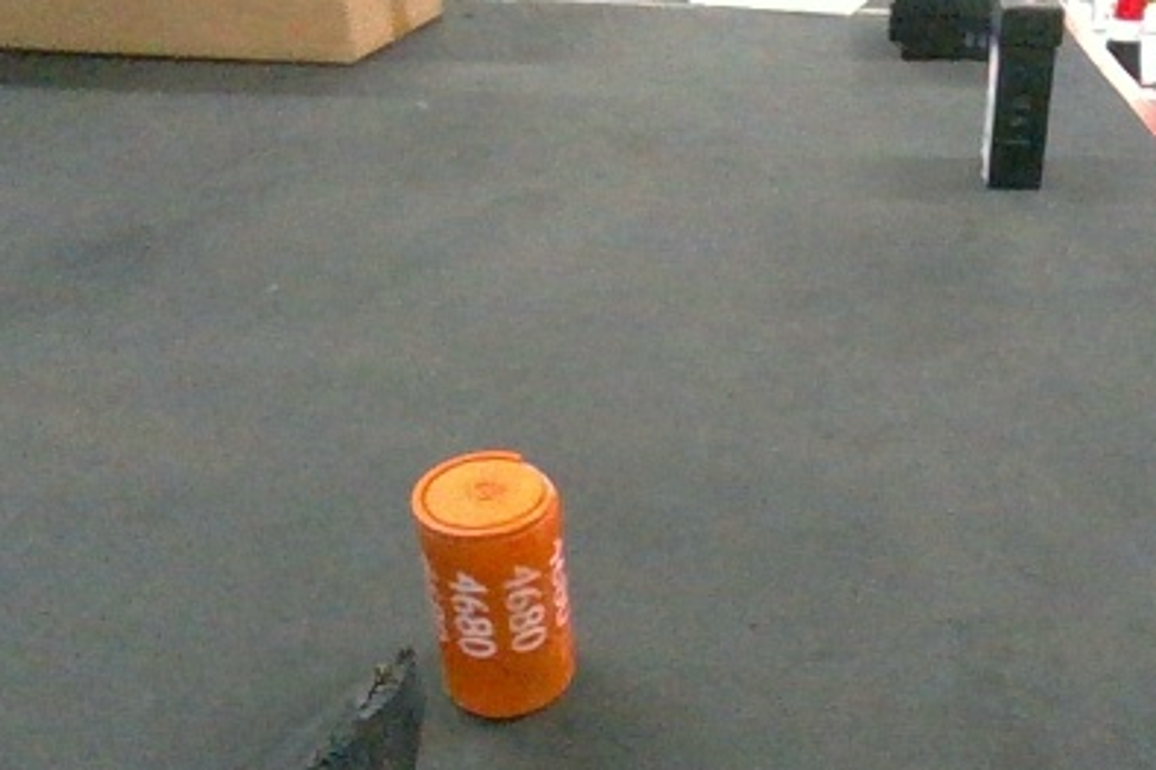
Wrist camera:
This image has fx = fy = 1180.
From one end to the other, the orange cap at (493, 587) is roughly 9 cm.
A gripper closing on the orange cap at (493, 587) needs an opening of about 4 cm.
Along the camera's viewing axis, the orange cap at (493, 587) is 37 cm out.
